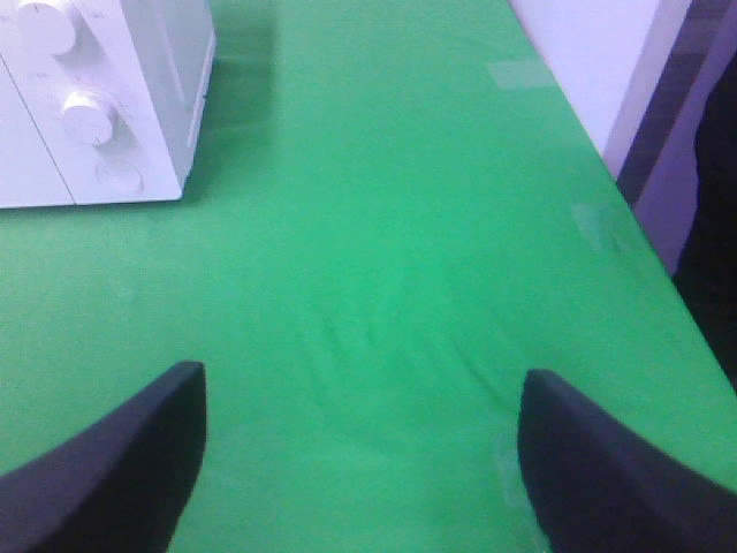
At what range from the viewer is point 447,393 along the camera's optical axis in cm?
39.6

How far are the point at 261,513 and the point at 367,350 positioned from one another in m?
0.128

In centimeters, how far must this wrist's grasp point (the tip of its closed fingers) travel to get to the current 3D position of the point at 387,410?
27.7

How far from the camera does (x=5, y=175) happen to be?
474 mm

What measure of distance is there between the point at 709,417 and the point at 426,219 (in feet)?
0.842

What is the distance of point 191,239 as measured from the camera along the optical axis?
49.4 centimetres

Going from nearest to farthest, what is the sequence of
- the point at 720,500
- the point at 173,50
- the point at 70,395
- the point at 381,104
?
the point at 720,500 < the point at 70,395 < the point at 173,50 < the point at 381,104

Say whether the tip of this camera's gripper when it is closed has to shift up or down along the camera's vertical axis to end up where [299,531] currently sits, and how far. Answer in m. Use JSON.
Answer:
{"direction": "down", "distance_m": 0.129}

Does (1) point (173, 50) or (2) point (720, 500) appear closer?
(2) point (720, 500)

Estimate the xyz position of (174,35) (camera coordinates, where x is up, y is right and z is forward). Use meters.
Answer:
(0.193, -0.170, 0.508)

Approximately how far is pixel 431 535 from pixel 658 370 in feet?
0.658

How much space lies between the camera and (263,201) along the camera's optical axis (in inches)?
20.71

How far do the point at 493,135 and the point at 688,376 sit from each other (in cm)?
29.6

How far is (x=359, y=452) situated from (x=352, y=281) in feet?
0.462

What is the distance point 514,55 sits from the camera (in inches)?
27.47

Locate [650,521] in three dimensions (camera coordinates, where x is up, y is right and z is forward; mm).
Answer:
(-34, 36, 75)

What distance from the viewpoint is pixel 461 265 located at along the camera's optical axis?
47.6 centimetres

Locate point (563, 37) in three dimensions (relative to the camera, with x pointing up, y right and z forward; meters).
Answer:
(0.236, 0.211, 0.630)

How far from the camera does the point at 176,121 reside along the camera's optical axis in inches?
19.65

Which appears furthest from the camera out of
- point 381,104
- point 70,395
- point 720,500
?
point 381,104

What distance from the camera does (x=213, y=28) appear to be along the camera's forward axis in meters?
0.691

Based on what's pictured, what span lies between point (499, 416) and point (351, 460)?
10.2cm

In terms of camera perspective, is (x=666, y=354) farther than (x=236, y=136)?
No

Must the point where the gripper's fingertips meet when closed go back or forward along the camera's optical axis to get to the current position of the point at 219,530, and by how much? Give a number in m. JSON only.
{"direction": "forward", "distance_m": 0.217}

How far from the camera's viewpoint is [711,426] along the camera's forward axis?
0.381 metres

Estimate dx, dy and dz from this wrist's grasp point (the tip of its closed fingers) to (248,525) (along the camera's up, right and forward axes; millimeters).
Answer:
(-127, -71, 219)

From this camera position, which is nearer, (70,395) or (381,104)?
(70,395)
